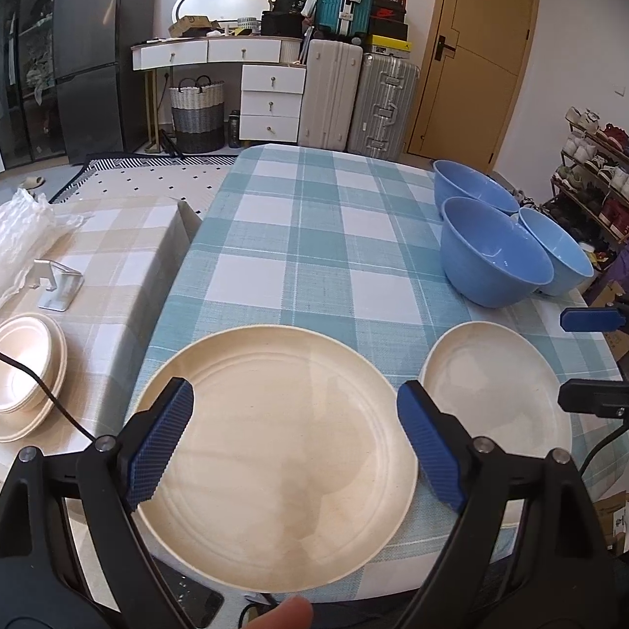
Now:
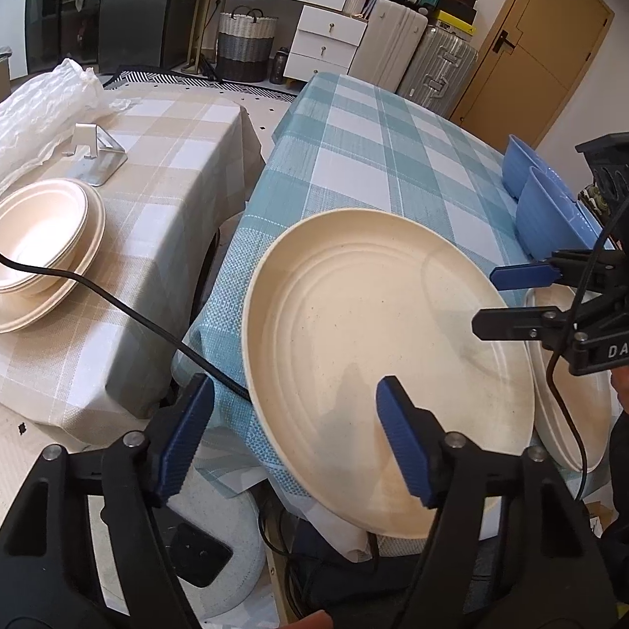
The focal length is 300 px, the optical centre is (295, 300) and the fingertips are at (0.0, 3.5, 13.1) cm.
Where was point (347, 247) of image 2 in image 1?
[221, 363]
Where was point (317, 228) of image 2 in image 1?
[191, 357]
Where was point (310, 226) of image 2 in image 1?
[181, 356]
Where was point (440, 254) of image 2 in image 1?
[316, 343]
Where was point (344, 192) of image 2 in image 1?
[234, 300]
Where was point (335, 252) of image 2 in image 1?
[210, 371]
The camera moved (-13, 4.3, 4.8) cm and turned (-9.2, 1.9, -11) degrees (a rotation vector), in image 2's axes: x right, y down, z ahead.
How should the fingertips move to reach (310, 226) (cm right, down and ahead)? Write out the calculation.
Match in image 1: (181, 356)
Lens distortion: too large to triangulate
Estimated depth ≈ 20.7 cm
Right of the camera = (x − centre x) × depth / focal length = (310 − 295) × 20.7 / 300 = 1.0 cm
Down from the camera = (y − centre y) × depth / focal length = (226 − 300) × 20.7 / 300 = -5.1 cm
From the fingertips = (right, down, depth) − fingertips = (1.0, -5.1, 20.7) − (0.0, 3.5, 13.1) = (1.0, -8.6, 7.6) cm
Between the fingers? no
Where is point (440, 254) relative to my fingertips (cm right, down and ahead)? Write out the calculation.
Match in image 1: (316, 343)
Lens distortion: too large to triangulate
Estimated depth ≈ 25.2 cm
Right of the camera ≈ 13.4 cm
Down from the camera ≈ -4.2 cm
From the fingertips = (right, down, depth) − fingertips = (13.4, -4.2, 25.2) − (0.0, 3.5, 13.1) = (13.4, -7.7, 12.1) cm
Between the fingers? no
